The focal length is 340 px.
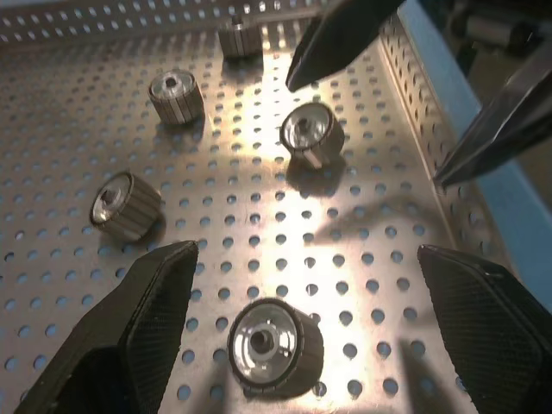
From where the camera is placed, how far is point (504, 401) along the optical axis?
6.8 cm

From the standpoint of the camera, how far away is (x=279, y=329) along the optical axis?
0.447 ft

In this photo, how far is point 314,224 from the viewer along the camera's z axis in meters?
0.187

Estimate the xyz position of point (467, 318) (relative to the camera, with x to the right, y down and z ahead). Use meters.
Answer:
(0.044, 0.025, 0.080)

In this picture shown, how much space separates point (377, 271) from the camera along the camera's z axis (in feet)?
0.544

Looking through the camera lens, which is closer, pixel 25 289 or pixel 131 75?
pixel 25 289

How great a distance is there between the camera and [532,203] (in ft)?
0.568

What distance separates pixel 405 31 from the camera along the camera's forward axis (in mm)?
239

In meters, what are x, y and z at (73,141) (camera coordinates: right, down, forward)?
(-0.160, -0.055, 0.261)

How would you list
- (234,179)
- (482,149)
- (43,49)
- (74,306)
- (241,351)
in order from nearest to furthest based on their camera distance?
(482,149) < (241,351) < (74,306) < (234,179) < (43,49)

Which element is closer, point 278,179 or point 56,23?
point 278,179

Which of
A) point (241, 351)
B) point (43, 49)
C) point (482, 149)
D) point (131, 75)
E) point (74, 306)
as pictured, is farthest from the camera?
point (43, 49)

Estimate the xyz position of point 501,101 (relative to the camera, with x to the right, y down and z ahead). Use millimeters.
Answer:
(64, -32, 97)

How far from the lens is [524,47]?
0.402 ft

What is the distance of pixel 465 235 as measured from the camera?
168mm

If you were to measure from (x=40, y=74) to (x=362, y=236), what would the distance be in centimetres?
34.6

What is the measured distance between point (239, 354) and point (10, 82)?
14.19 inches

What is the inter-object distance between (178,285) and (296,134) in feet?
0.464

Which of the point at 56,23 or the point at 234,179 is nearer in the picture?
the point at 234,179

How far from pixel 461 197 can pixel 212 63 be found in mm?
227

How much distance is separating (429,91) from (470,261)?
154mm

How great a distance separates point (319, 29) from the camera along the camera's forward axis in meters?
0.142

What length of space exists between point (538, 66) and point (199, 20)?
0.316 m
